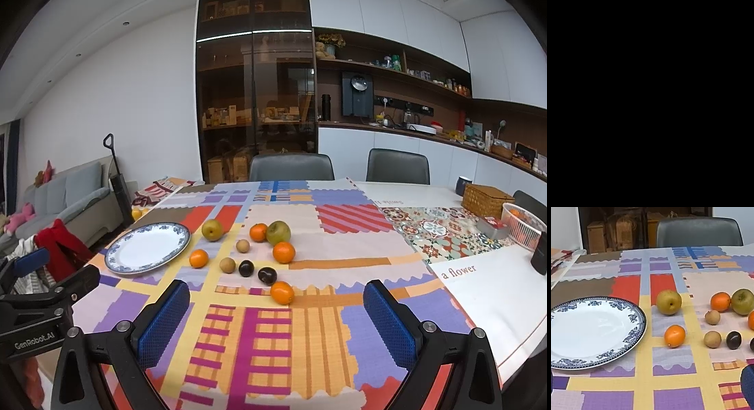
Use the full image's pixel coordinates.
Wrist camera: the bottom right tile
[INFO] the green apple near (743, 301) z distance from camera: 40 centimetres
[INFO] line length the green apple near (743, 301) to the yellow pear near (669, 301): 14 centimetres
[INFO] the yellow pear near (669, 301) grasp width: 5 centimetres
